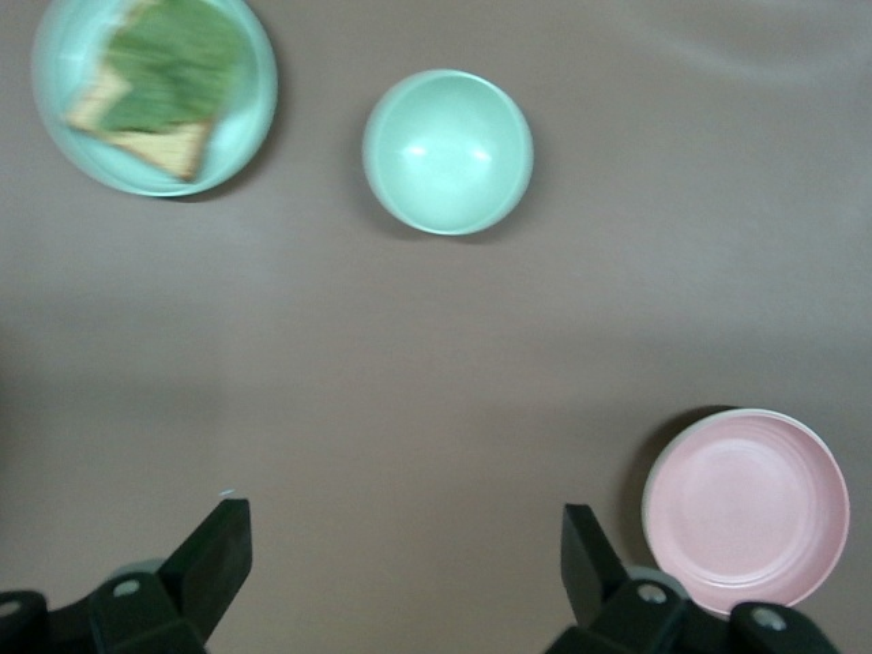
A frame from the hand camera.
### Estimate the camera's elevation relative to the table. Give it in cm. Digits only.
50.6

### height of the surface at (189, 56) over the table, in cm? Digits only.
2.8

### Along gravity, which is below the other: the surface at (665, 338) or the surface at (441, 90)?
surface at (665, 338)

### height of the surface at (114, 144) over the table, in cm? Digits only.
2.0

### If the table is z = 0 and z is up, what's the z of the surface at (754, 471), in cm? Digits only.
1.7

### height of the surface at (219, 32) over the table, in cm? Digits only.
2.6

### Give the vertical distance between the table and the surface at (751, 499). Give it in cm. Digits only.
1.8

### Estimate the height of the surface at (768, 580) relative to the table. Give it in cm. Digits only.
2.5

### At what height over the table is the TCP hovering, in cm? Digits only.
34.9

